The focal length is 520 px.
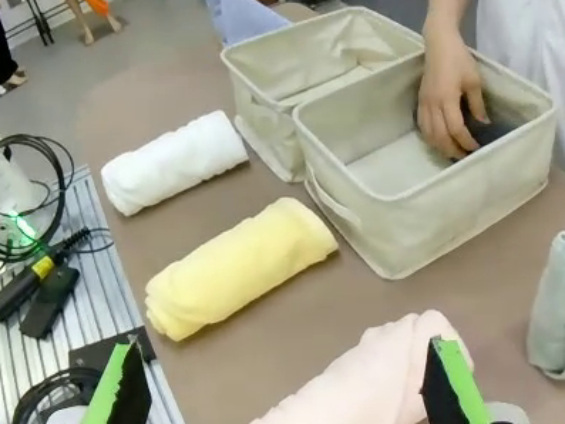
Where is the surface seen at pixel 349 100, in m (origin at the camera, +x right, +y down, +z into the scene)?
(0.090, -0.150, 0.681)

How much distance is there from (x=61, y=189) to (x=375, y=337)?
775 millimetres

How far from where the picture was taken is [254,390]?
53.8 centimetres

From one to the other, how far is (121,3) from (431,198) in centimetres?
410.7

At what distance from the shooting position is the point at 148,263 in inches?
27.30

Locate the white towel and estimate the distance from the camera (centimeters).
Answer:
(174,162), 73.4 centimeters

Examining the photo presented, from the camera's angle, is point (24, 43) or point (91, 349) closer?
point (91, 349)

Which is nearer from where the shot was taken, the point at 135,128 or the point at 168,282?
the point at 168,282

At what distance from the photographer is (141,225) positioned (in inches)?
29.47

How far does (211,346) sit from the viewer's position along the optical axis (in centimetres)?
58.5

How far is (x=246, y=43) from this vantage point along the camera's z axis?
31.74 inches

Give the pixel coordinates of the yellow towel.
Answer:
(241, 263)

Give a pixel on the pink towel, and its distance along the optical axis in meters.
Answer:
[355,410], 0.421 meters

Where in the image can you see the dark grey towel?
(493, 133)

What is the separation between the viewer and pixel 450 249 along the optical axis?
60.5 centimetres

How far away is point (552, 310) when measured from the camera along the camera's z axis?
410 mm

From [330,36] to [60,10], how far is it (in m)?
3.77

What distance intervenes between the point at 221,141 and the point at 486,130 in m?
0.37

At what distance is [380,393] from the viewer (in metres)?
0.43

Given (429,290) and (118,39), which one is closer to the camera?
(429,290)

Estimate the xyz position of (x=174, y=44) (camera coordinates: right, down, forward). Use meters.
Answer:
(-0.693, -1.063, 3.133)
